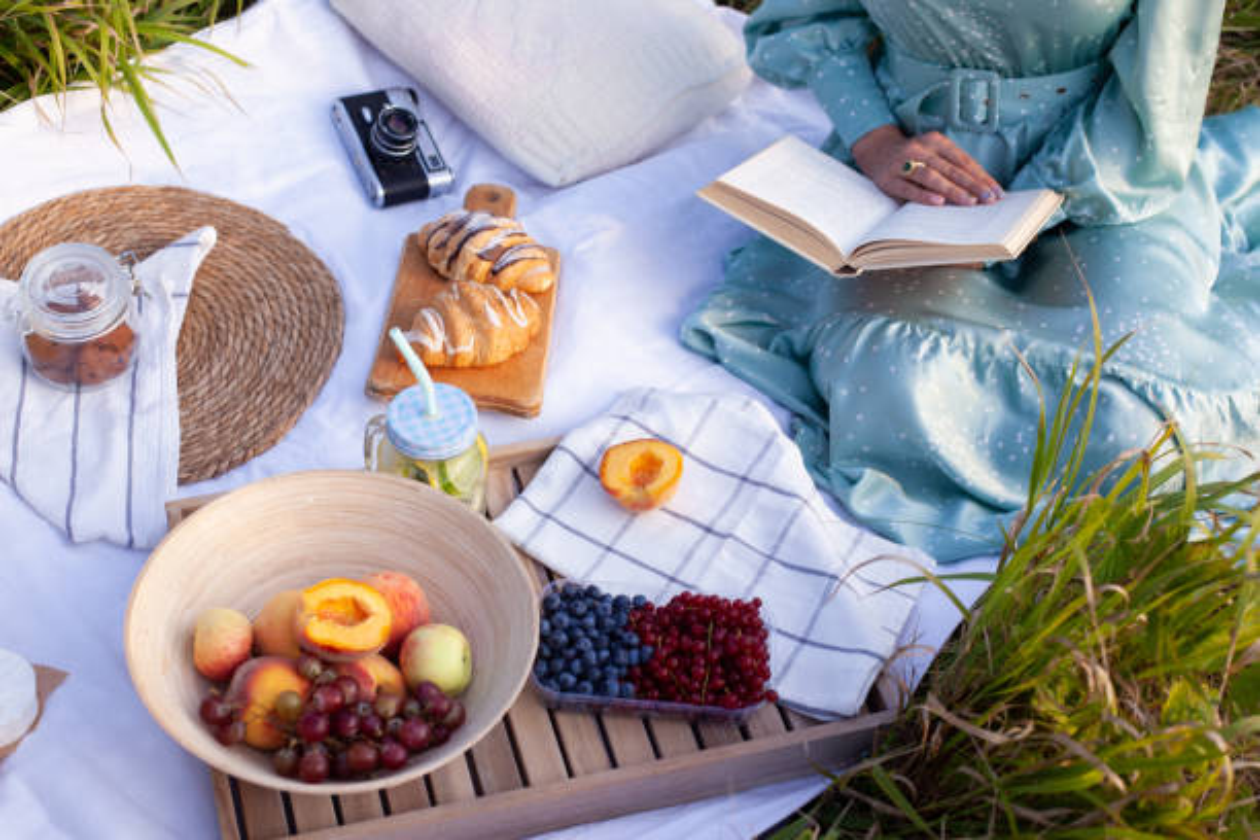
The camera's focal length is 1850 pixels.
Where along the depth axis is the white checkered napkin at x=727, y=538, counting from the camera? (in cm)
152.1 centimetres
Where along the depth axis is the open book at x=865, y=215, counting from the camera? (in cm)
164.1 centimetres
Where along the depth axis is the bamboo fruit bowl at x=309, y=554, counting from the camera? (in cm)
137.1 centimetres
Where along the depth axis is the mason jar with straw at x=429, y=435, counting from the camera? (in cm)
137.8 centimetres
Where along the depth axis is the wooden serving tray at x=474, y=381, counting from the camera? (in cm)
163.5 centimetres
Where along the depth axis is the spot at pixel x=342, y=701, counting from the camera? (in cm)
126.7 centimetres
